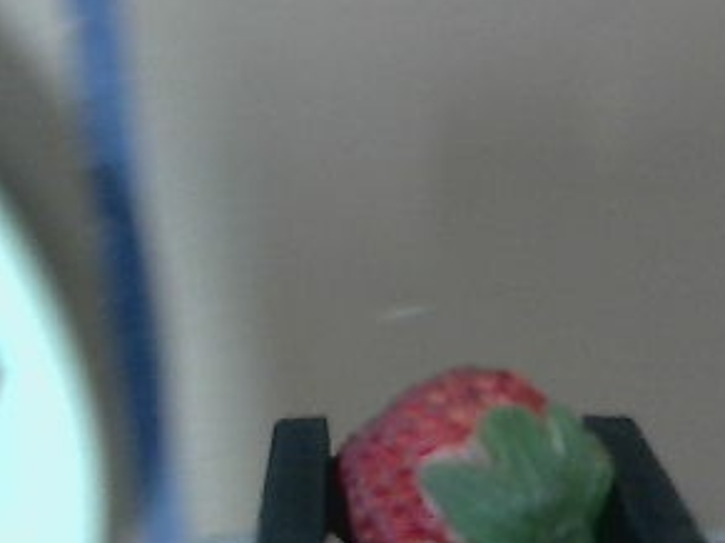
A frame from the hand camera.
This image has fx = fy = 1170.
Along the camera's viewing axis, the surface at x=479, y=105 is 19.5 centimetres out.
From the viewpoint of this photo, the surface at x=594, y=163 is 19.6 centimetres away.
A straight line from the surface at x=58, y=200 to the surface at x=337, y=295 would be 5.3 centimetres long.
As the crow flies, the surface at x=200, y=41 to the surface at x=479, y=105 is 4.9 centimetres.
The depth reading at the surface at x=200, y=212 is 20.8 centimetres.
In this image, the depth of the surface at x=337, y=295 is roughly 21.0 centimetres.
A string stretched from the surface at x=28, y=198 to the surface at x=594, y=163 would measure 10.1 centimetres.
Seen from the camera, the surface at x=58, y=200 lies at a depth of 21.1 centimetres.
